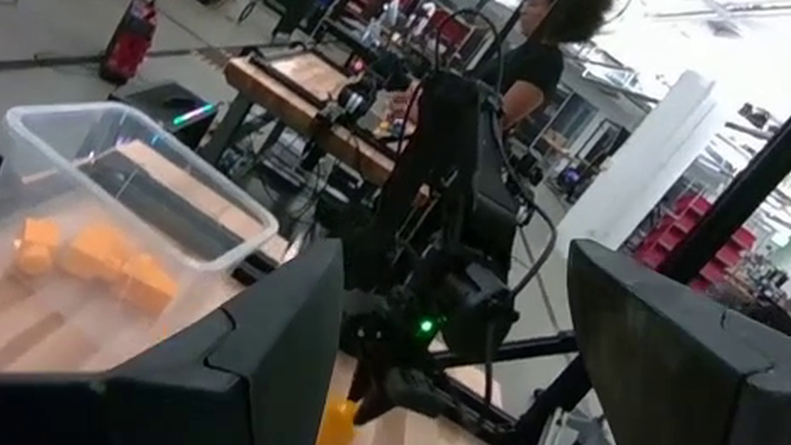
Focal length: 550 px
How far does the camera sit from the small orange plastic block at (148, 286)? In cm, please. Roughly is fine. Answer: about 51 cm
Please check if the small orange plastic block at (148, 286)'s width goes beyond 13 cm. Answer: no
